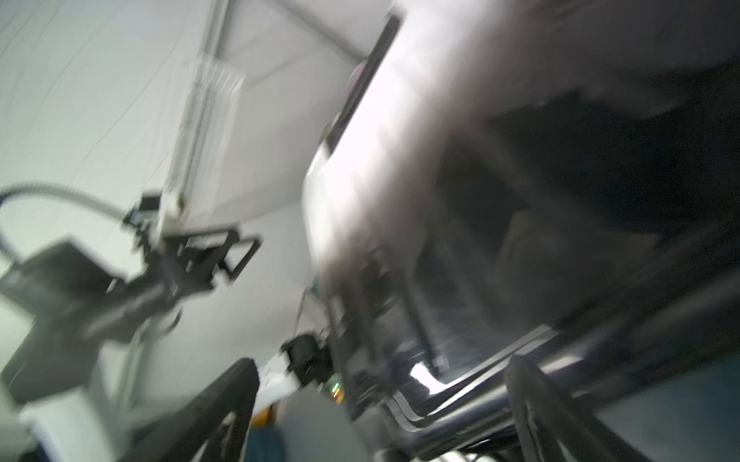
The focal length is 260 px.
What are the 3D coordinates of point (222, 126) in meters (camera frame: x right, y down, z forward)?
(-0.353, -0.231, 0.620)

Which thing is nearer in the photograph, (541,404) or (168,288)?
(541,404)

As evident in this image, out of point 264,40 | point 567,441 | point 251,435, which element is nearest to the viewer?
point 567,441

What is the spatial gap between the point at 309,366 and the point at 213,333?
371 mm

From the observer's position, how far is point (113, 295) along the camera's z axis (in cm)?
31.0

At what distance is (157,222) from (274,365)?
323 millimetres

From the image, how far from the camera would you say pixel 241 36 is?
619 millimetres

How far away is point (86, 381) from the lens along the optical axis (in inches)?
12.91

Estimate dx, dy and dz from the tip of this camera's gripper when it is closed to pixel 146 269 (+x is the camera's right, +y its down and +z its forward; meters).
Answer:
(-0.276, -0.005, 0.223)

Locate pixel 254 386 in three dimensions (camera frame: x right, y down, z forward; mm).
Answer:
(-41, 52, 92)

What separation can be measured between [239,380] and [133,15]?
30.02 inches

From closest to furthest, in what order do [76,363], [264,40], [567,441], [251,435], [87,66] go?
[567,441] → [76,363] → [87,66] → [264,40] → [251,435]

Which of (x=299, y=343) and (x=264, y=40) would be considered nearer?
(x=299, y=343)

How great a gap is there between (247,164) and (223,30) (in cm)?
28.1

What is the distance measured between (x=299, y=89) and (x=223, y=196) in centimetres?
33.9

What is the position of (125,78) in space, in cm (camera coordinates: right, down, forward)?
(-50.2, -28.8, 52.9)

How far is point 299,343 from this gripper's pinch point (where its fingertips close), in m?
0.470

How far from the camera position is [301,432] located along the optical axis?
692 mm

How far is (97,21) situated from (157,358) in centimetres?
69.1

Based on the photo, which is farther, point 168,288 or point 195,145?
point 195,145

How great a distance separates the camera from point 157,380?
2.151 feet

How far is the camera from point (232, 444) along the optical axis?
0.267 ft

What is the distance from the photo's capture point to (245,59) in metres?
0.631

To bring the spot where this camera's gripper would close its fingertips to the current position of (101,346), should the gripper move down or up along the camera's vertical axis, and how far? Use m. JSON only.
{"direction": "down", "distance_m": 0.084}

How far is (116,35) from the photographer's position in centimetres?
51.2

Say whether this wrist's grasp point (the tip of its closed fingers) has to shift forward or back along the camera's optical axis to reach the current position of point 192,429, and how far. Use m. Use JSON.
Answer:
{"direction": "back", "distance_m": 0.032}

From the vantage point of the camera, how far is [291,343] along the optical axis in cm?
51.8
